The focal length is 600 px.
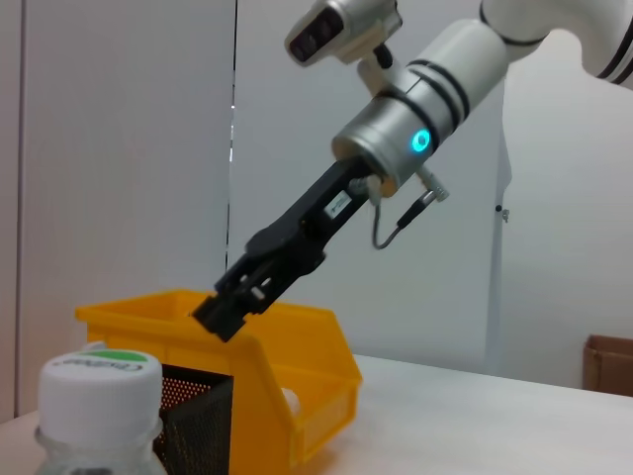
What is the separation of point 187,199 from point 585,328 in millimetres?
1157

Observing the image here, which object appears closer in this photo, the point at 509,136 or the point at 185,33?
the point at 185,33

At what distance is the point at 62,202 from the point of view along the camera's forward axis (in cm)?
61.8

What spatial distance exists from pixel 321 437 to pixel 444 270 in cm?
43.4

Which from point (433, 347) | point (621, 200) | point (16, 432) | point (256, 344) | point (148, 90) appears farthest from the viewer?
point (621, 200)

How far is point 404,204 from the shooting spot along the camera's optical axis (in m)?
0.868

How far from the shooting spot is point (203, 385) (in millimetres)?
391

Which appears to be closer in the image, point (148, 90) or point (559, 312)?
point (148, 90)

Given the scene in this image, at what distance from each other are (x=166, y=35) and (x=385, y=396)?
0.521 meters

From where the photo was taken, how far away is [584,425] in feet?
2.112

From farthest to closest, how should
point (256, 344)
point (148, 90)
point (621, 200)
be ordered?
1. point (621, 200)
2. point (148, 90)
3. point (256, 344)

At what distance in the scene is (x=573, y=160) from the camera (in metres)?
1.538

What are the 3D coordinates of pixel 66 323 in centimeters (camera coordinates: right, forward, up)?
(-25.3, 63.2, -8.6)

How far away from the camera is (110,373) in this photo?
0.616ft

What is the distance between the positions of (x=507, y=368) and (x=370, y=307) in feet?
2.895

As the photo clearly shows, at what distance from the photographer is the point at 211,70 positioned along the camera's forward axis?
87.0 centimetres

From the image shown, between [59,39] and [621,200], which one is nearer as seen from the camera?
[59,39]

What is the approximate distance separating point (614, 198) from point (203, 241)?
1.116 m

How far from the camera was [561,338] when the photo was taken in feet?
5.137

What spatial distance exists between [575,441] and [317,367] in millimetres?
265

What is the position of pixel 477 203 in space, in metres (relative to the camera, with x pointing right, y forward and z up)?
(0.233, 0.841, 0.051)

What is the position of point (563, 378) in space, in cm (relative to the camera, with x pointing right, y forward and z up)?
(65.3, 156.9, -35.7)

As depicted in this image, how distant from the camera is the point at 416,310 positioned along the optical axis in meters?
0.872
